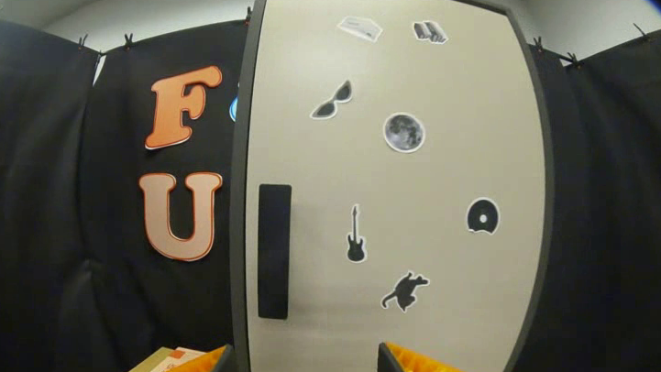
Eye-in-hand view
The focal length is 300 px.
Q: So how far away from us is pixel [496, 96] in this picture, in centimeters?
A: I'd say 30.7 centimeters.
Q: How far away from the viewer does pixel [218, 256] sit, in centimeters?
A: 84.9 centimeters or so.
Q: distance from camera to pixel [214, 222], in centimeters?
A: Roughly 87.1 centimeters from the viewpoint.
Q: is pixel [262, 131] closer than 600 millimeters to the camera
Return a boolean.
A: True
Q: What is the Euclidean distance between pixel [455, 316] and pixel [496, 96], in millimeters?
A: Best guess: 297 millimeters.
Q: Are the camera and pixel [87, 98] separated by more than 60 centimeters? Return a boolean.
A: True
